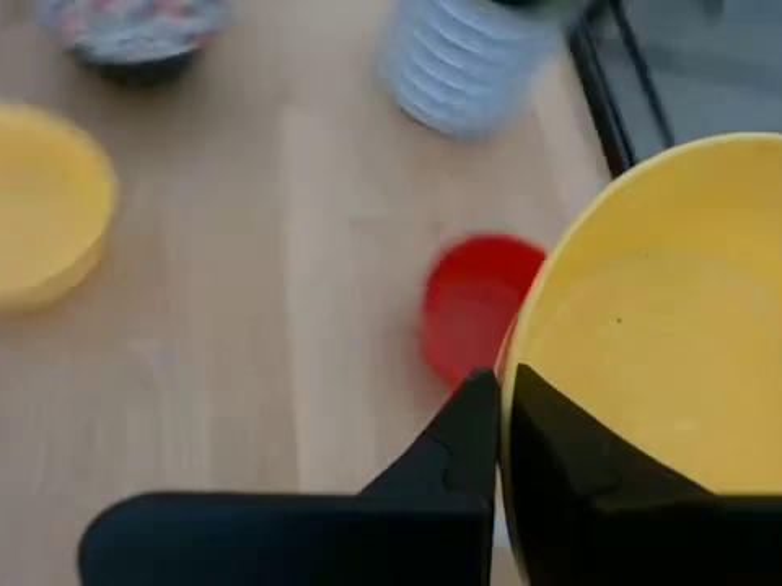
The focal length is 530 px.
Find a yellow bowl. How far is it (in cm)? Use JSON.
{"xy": [13, 170], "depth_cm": 30.4}
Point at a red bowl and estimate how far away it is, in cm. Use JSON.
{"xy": [481, 275], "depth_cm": 39.3}
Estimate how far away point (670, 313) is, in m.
0.15
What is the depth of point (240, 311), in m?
0.33
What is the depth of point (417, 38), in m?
0.38
